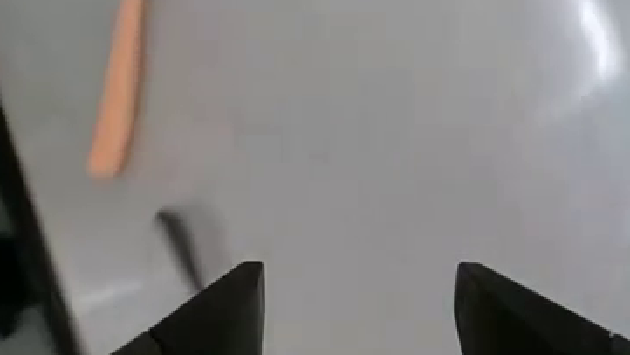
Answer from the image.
From the fingertips, the distance to the dark fork located at [187, 250] comes to eight inches.
